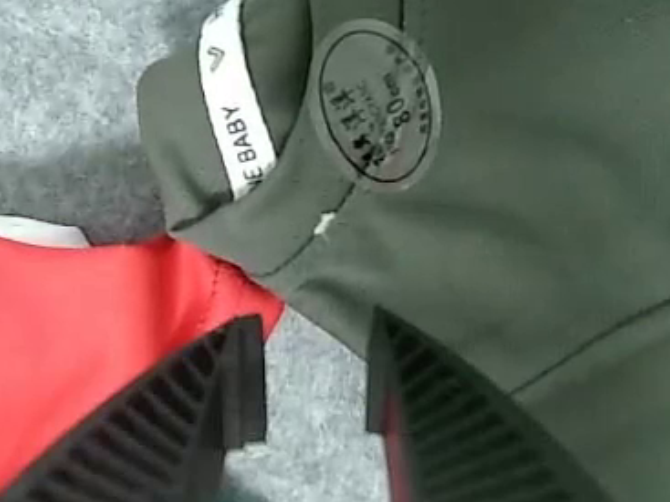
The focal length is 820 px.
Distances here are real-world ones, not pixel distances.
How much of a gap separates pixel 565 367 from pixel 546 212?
0.04 meters

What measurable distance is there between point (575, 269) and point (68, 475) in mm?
132

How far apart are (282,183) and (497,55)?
0.05 m

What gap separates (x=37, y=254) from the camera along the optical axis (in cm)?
17.1

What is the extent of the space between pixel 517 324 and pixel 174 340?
0.08m

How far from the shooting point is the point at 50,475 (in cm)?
9.4

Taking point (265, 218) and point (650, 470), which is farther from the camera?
point (650, 470)

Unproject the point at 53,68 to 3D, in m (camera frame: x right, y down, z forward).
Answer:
(-0.063, -0.041, 0.181)

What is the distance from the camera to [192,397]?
4.45 inches

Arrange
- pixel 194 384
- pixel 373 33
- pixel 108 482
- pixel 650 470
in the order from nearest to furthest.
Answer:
pixel 108 482 < pixel 194 384 < pixel 373 33 < pixel 650 470

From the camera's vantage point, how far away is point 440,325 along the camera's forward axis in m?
0.18

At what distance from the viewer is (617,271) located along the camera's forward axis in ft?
0.63

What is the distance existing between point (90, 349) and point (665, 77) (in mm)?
134

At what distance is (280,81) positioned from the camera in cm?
16.4

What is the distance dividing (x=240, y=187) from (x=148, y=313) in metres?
0.03

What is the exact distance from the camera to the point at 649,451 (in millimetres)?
211

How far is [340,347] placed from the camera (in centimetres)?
20.8

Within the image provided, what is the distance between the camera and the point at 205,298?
185 millimetres

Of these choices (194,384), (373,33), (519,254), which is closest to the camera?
(194,384)

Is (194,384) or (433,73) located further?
(433,73)

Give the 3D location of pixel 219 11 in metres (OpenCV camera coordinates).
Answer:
(-0.023, -0.049, 0.164)

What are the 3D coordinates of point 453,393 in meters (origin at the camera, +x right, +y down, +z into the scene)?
(0.016, 0.019, 0.111)
